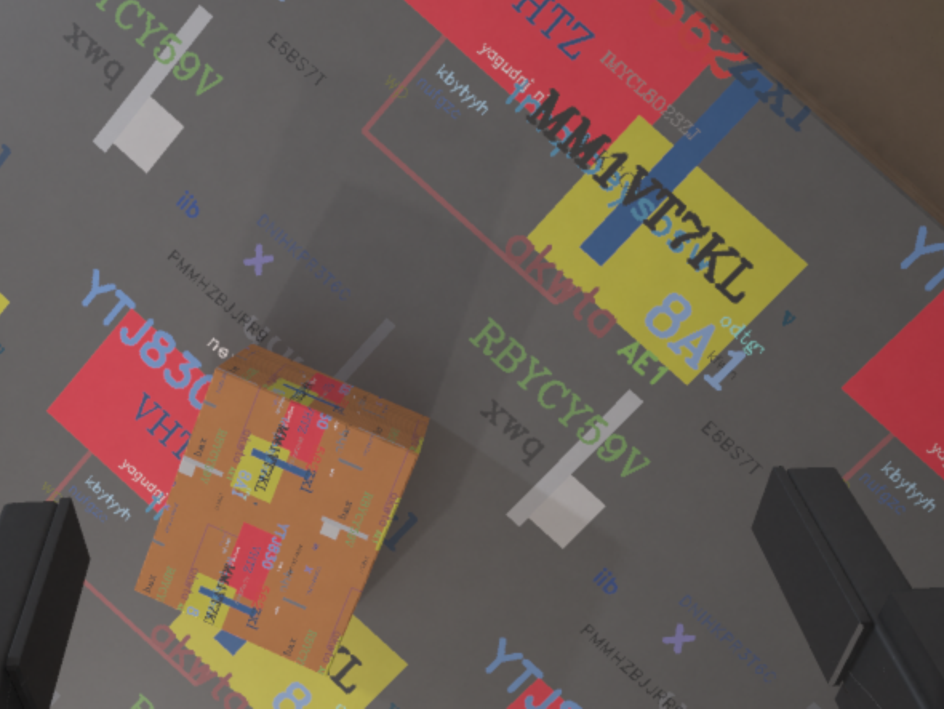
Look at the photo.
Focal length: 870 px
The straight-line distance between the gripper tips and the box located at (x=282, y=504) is 0.228 m.
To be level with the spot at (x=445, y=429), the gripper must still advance 0.192 m.
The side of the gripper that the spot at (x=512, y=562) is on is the right.
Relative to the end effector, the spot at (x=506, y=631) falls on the right.
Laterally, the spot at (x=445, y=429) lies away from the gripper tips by 0.031 m to the right.
